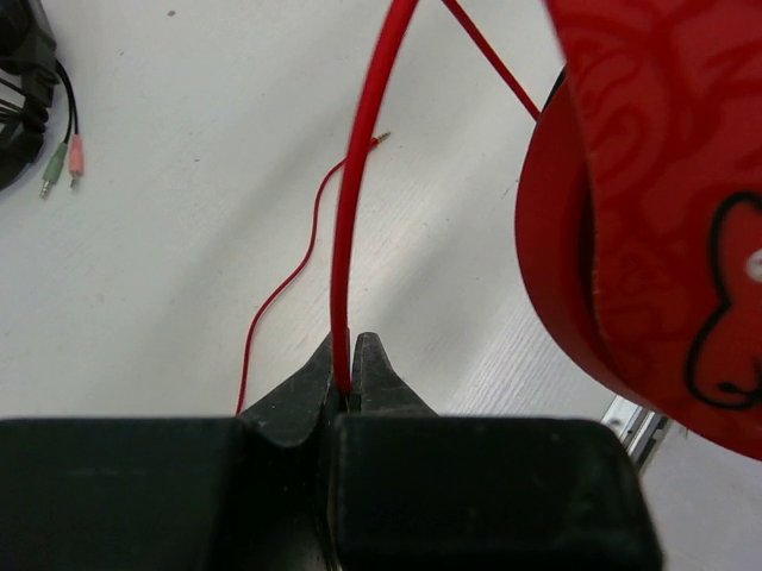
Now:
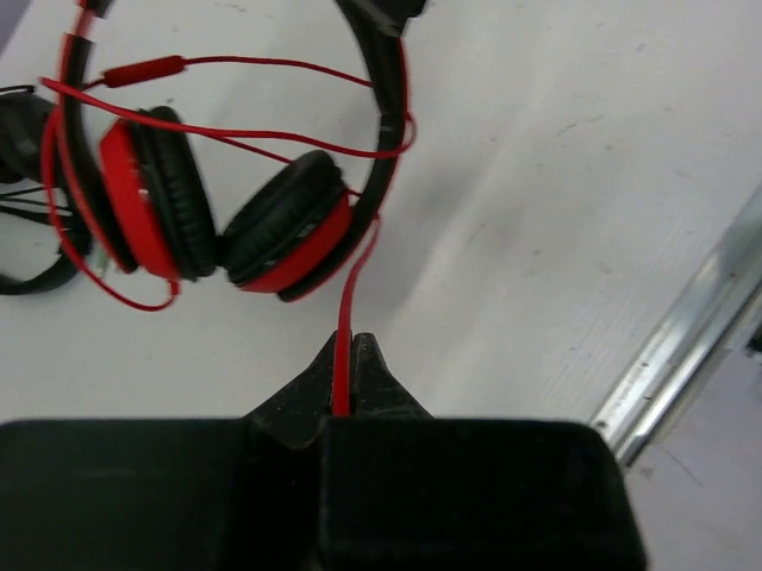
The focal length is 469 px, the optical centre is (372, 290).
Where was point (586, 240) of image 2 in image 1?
hidden
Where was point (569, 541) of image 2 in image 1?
on the gripper
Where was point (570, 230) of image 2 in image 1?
hidden
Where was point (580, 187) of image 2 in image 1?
hidden
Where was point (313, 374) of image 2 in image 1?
on the gripper
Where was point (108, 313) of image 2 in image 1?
[48, 238]
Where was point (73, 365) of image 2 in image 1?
out of view
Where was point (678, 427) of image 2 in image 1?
hidden
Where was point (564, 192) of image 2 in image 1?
hidden
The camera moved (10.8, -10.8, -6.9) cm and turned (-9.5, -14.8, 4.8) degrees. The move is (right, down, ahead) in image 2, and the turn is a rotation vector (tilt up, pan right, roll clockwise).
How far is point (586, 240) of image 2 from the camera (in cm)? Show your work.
In image 1: hidden, so can't triangulate
Estimated depth ≈ 36.9 cm
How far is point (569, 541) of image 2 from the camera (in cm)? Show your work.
In image 1: it moves with the camera, so can't triangulate
Estimated depth ≈ 3.0 cm
